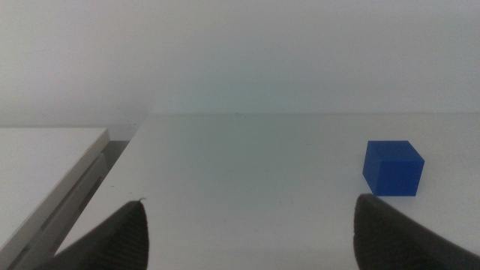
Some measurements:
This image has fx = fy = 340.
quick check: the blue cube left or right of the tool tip Right.
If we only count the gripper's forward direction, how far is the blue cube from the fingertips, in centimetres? 25.3 cm.
